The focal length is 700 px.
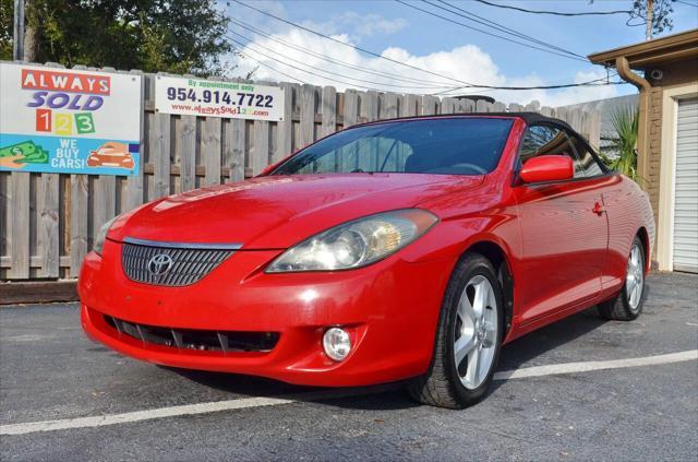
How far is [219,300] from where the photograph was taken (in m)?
2.65

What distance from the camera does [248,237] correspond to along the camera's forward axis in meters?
2.76

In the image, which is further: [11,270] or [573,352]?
[11,270]

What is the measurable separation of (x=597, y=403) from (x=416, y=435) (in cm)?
105

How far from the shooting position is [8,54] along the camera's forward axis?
23.2m

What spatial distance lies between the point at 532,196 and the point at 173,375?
209 cm

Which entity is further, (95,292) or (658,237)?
(658,237)

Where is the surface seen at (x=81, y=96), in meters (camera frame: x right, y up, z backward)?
(-2.53, 1.27, -6.56)

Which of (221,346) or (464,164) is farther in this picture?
(464,164)

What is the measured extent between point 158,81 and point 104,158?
0.94 m

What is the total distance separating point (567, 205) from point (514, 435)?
5.54 feet

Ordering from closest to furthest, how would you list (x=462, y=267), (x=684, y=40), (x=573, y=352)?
(x=462, y=267), (x=573, y=352), (x=684, y=40)

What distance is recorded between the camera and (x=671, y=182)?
30.8 feet

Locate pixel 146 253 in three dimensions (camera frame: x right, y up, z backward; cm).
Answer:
(-85, -10, -293)

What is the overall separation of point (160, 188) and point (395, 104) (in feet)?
9.31

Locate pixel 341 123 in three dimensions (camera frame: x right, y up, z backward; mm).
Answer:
(-79, 1197, -7785)

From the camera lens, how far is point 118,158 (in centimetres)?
677

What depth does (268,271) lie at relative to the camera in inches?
105

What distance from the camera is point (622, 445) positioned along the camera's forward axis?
2758 millimetres

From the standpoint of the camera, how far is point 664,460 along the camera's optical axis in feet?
8.63

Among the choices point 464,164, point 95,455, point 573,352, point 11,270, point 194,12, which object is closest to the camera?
point 95,455

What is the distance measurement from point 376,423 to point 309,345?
50 cm

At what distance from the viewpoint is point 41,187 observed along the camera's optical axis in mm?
6516
